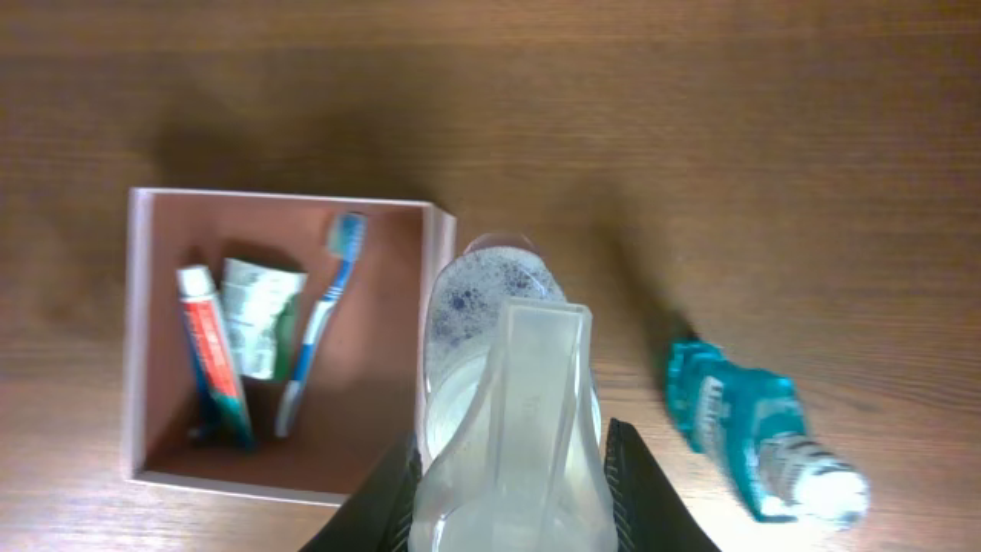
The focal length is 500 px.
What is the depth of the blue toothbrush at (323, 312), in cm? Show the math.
True size ≈ 18.4 cm
Endpoints: (289, 433), (352, 214)
Size in pixels = √((352 - 289)² + (433 - 214)²) = 228 px
Depth = focal length × true size / size in pixels = 500 × 18.4 / 228 = 40.4 cm
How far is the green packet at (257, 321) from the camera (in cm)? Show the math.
True size ≈ 8.3 cm
Endpoints: (248, 376), (266, 267)
Size in pixels = √((266 - 248)² + (376 - 267)²) = 110 px
Depth = focal length × true size / size in pixels = 500 × 8.3 / 110 = 37.7 cm
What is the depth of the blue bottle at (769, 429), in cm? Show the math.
True size ≈ 5.5 cm
Endpoints: (719, 467), (800, 406)
Size in pixels = √((800 - 719)² + (467 - 406)²) = 101 px
Depth = focal length × true size / size in pixels = 500 × 5.5 / 101 = 27.2 cm
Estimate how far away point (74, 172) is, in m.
0.417
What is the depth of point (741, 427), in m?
0.251
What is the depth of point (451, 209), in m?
0.389
